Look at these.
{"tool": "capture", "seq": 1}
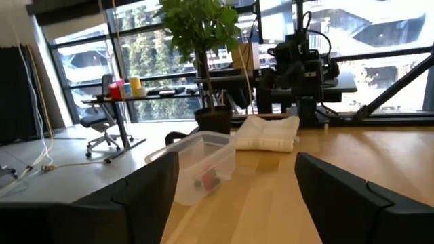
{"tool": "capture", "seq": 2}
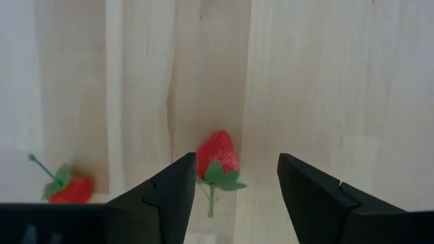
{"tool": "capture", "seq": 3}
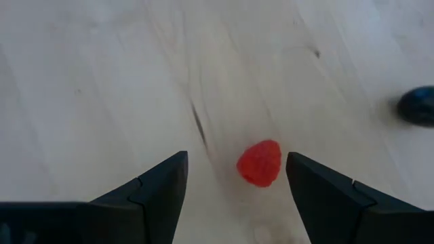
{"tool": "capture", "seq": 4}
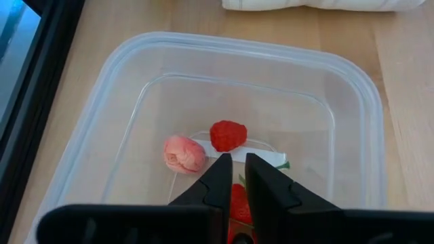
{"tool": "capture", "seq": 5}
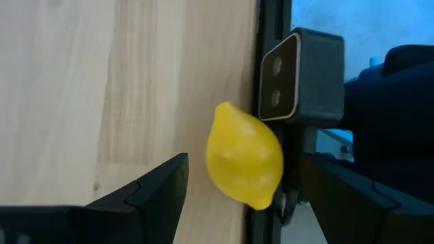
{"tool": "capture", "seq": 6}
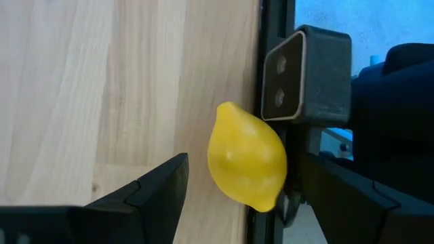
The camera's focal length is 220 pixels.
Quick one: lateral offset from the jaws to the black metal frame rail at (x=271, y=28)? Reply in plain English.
It comes to 1.0 inches right.
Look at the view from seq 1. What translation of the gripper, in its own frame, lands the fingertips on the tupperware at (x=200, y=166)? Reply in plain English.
1.7 inches left, 5.6 inches down and 9.2 inches forward from the fingertips.
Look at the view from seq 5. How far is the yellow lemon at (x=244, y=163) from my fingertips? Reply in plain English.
The fingertips are 0.2 inches from the yellow lemon at (x=244, y=163).
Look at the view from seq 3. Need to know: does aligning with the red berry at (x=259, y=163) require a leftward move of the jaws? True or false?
false
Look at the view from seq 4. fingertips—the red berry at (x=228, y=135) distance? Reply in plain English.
It measures 2.2 inches.
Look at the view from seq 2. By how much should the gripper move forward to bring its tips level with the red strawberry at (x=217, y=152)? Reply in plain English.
1.0 inches ahead.
